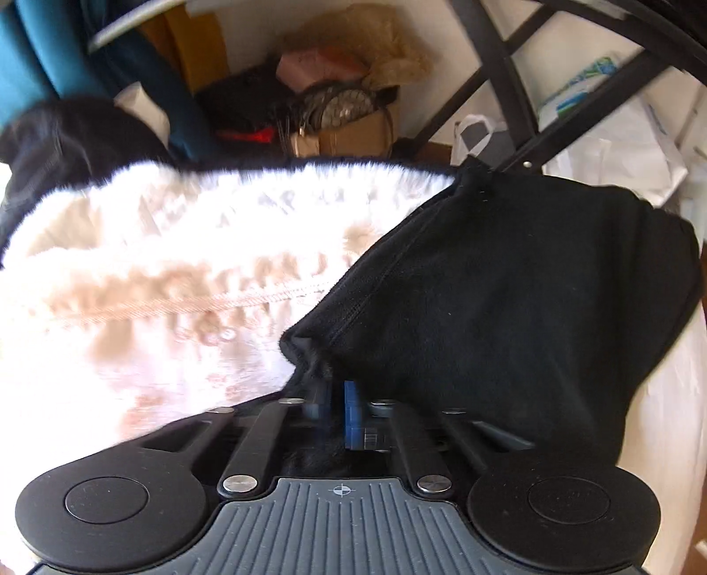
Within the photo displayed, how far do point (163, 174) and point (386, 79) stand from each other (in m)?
0.538

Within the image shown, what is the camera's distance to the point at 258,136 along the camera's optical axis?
0.525 meters

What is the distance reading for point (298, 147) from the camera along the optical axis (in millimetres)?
517

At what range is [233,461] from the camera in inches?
2.40

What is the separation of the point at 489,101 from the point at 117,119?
0.731 m

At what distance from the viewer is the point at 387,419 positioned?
0.298 feet

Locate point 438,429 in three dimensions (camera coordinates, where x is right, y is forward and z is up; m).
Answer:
(0.026, 0.081, -0.034)

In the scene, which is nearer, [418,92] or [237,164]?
[237,164]

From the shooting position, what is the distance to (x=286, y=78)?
512mm

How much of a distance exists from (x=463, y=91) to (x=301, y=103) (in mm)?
439

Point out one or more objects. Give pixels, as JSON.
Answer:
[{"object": "coat", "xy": [155, 266]}, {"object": "black garment", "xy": [508, 288]}]

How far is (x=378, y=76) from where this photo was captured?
556mm

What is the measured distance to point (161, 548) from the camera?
1.34 inches

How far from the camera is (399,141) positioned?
0.758m

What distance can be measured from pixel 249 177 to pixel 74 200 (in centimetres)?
15.2

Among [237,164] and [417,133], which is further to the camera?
[417,133]

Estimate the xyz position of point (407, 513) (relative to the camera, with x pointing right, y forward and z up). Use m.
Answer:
(0.012, 0.047, -0.036)

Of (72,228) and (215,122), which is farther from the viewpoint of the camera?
(215,122)
